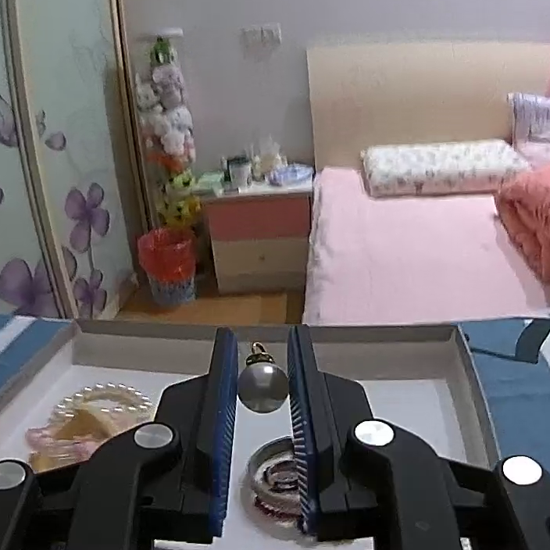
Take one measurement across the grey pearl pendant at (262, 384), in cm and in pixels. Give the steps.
True size: about 1.4 cm
Edges: (248, 408), (276, 362)
Apparent size = sqrt((276 - 248)^2 + (408 - 362)^2) = 54 px
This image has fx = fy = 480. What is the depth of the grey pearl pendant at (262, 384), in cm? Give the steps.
Distance from the camera = focal length * true size / apparent size = 480 * 1.4 / 54 = 12.4 cm
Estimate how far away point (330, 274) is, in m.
1.234
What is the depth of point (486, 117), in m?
1.996
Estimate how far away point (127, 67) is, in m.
2.207
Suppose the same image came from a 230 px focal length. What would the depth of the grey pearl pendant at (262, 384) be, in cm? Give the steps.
Distance from the camera = focal length * true size / apparent size = 230 * 1.4 / 54 = 6.0 cm
